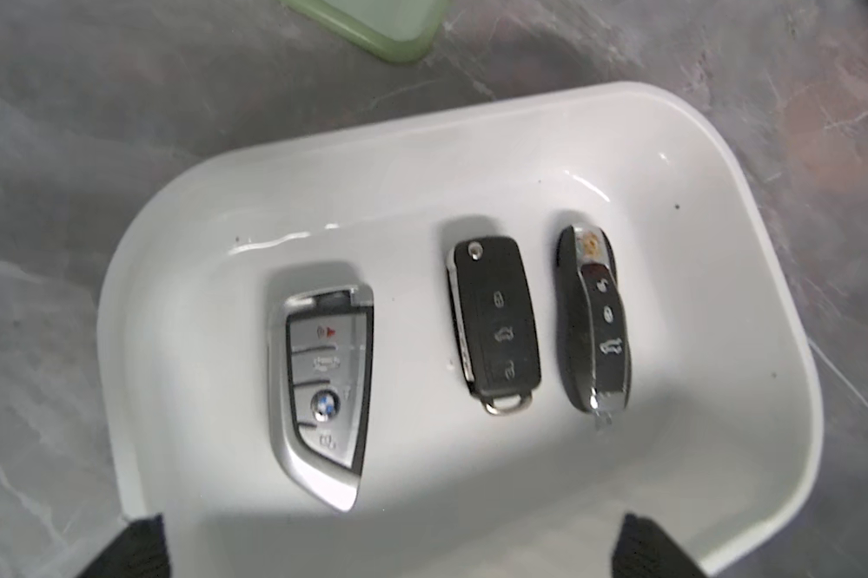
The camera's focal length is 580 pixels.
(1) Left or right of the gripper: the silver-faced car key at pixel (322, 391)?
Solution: The answer is left.
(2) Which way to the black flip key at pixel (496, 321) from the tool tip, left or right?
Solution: Going by the photo, right.
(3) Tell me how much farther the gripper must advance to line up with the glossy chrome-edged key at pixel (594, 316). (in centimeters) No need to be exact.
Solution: 14 centimeters or so.
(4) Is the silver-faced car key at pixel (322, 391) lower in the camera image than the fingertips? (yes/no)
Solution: No.
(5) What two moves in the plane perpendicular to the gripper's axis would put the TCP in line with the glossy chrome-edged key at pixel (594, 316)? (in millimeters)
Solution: It's 82 millimeters to the right and 60 millimeters down in the gripper's frame.
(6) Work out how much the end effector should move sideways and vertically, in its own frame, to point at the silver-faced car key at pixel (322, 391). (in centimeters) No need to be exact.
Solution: The sideways and vertical offset from the gripper's axis to the silver-faced car key at pixel (322, 391) is 3 centimeters to the left and 6 centimeters down.
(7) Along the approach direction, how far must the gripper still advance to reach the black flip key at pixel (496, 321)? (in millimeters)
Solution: About 132 millimeters.
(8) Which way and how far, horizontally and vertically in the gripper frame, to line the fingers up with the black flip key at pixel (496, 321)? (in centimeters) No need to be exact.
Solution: To center the black flip key at pixel (496, 321) on the tool axis, the gripper moves 4 centimeters to the right and 6 centimeters down.
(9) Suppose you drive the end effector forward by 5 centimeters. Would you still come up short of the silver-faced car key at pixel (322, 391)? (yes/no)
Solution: yes
